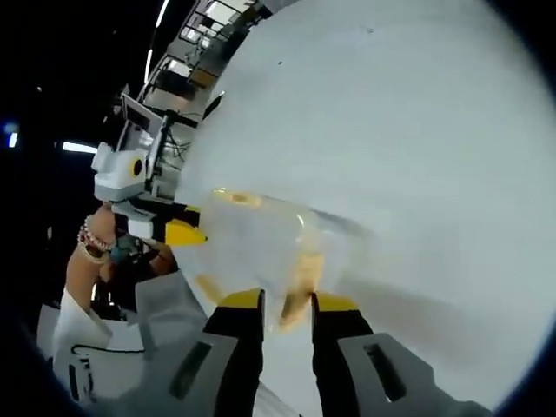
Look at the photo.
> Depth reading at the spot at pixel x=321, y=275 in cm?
18.0 cm
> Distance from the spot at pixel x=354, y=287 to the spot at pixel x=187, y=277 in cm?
46.1 cm
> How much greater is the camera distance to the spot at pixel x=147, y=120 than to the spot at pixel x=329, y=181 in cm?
39.6 cm
